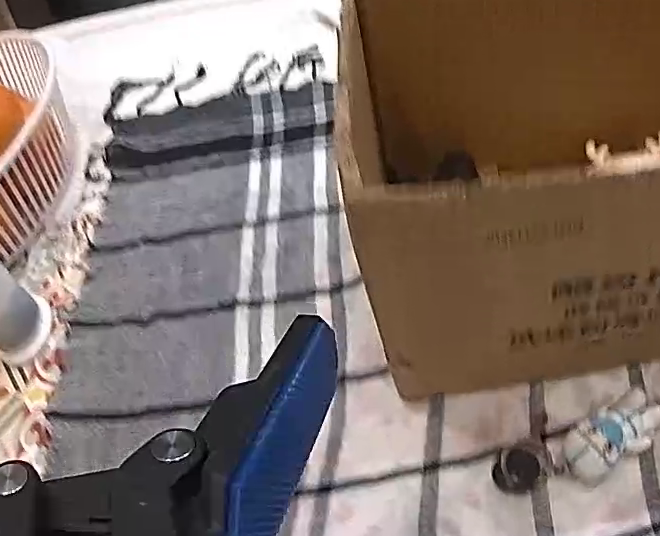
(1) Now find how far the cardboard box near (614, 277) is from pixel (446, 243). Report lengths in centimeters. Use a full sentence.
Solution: The estimated distance from the cardboard box near (614, 277) to pixel (446, 243) is 7.0 centimeters.
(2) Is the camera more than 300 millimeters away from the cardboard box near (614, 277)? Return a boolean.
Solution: False
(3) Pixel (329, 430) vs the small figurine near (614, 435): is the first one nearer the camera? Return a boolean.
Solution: False
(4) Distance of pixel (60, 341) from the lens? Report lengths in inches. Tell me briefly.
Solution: Pixel (60, 341) appears at a camera distance of 14.4 inches.
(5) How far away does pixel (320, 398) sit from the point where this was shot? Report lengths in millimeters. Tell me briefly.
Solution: Pixel (320, 398) lies at roughly 119 millimeters from the camera.
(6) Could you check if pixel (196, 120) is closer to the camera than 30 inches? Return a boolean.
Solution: True
